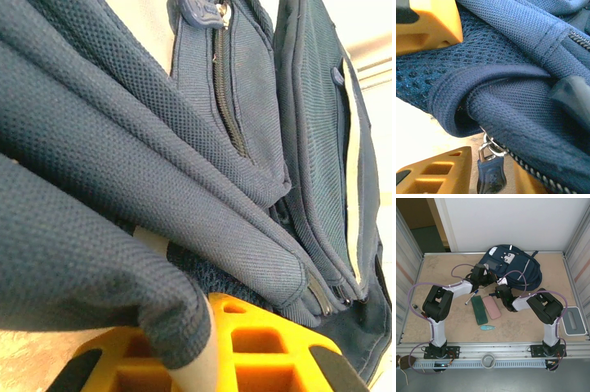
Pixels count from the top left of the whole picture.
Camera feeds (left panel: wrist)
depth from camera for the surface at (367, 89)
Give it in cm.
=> It's 62.2 centimetres away.
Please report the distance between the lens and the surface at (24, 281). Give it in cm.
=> That's 4.8 centimetres.
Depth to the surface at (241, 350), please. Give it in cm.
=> 7.4 centimetres or so.
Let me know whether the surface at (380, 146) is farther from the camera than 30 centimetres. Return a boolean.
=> True
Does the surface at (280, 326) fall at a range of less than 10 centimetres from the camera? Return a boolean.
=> True
